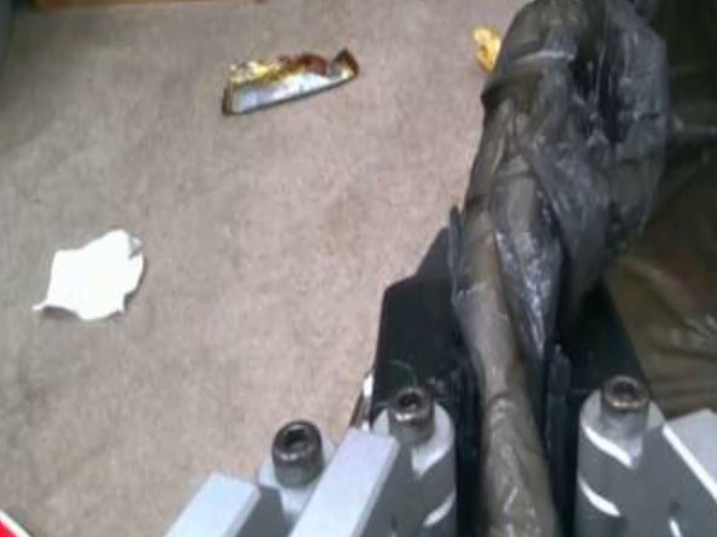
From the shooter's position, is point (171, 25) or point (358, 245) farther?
point (171, 25)

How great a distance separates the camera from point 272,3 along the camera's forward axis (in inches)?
41.63

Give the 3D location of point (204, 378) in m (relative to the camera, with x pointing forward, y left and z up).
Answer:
(0.646, 0.159, -0.087)

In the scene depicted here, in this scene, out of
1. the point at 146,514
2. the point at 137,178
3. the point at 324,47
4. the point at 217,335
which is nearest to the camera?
the point at 146,514

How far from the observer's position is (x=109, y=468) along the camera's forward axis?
0.602 m

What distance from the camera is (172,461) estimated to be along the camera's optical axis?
1.962 ft

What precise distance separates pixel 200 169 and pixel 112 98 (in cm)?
21.0

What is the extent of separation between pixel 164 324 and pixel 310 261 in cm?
16.9

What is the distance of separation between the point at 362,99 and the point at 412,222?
0.706 feet

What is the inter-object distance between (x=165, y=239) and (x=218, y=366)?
0.175m

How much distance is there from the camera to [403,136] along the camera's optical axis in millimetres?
830

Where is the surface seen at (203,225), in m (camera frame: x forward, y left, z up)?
(0.770, 0.192, 0.040)

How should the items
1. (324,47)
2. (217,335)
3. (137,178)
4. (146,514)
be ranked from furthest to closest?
(324,47)
(137,178)
(217,335)
(146,514)

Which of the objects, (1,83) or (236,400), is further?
(1,83)

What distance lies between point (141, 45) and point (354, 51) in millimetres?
352

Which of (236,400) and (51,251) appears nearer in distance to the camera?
(236,400)

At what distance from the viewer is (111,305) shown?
70.5cm

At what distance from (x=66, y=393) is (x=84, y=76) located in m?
0.470

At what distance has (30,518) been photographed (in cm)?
58.3

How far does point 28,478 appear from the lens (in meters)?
0.605

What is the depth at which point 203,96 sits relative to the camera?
919 mm

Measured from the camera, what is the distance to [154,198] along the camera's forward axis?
31.68 inches

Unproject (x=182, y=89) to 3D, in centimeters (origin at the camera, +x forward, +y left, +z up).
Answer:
(93.4, 26.4, 20.5)
